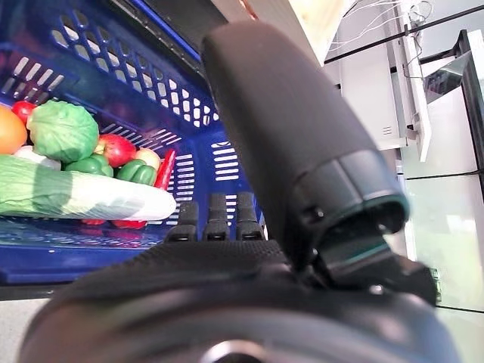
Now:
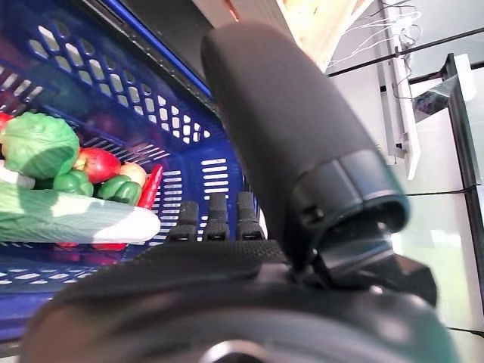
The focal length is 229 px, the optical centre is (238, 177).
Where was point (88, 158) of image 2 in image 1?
[107, 143]
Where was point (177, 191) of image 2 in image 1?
[189, 174]
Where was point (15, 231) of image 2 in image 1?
[48, 206]
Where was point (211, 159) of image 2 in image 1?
[220, 141]
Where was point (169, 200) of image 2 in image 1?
[183, 182]
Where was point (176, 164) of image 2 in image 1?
[188, 148]
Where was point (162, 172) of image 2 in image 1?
[174, 156]
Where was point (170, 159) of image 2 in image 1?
[182, 144]
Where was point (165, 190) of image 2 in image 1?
[179, 173]
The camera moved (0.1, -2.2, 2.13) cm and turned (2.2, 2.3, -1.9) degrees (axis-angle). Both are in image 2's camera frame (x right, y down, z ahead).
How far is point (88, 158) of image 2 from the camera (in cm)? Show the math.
Match in image 1: (107, 143)
Lens distortion: small
Corrected for the turn = (107, 143) rotated by (-2.2, -2.3, 1.9) degrees = (96, 147)
Disparity in y = 147 − 158 = -11 px
Pixels from centre = 147 − 177 = -30 px
Depth = (focal length × move down − pixels from centre × move ahead) / disparity = (229 × (-2.2) − (-30) × 2.13) / (-11) = (-503.8 − (-63.9)) / (-11) = -439.9 / (-11) = 40.0 cm
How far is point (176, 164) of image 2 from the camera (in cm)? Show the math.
Match in image 1: (188, 148)
Lens distortion: small
Corrected for the turn = (188, 148) rotated by (-2.2, -2.3, 1.9) degrees = (179, 155)
Disparity in y = 155 − 164 = -9 px, too small to triangulate
Depth ≈ 50.0 cm
